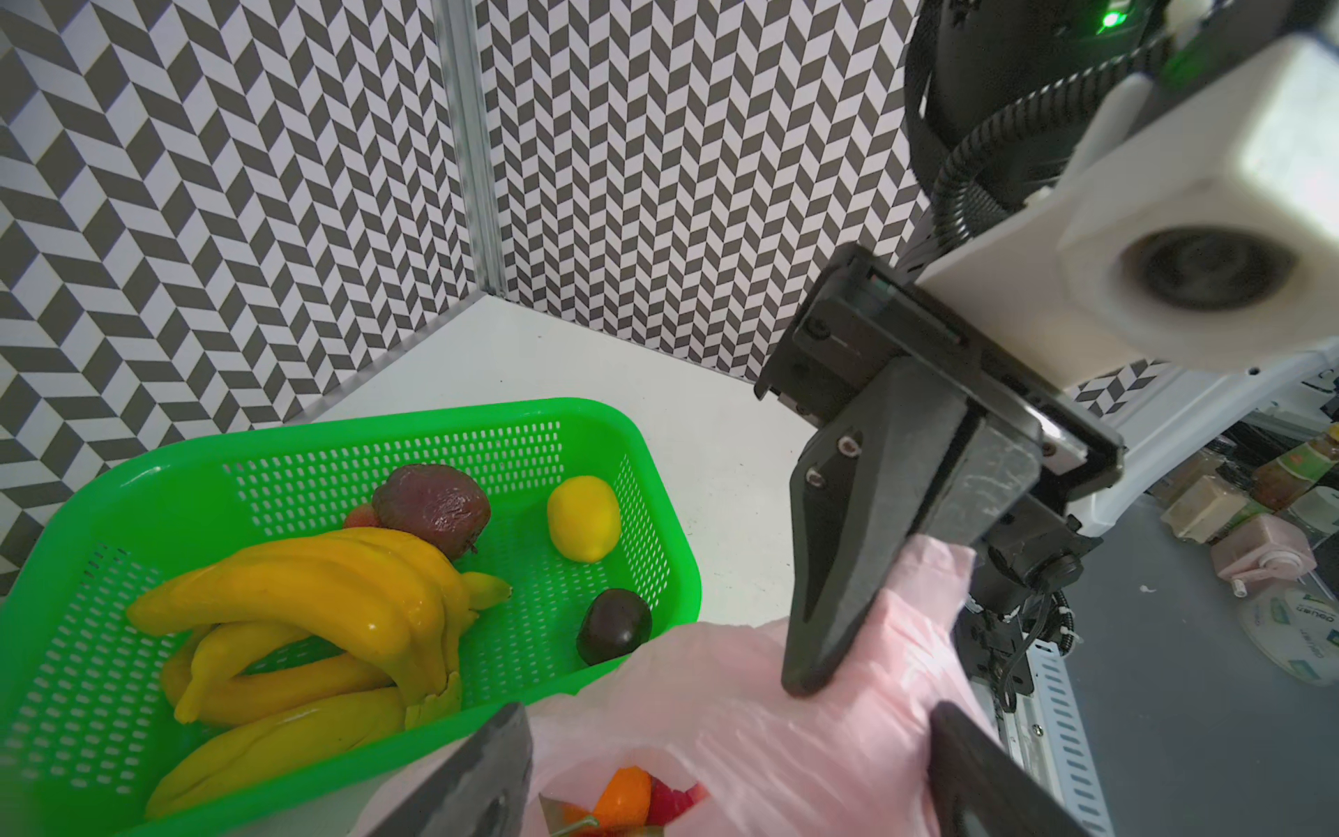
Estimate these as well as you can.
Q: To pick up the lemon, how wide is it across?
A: 64 millimeters
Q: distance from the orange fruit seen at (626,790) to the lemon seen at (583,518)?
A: 200 millimeters
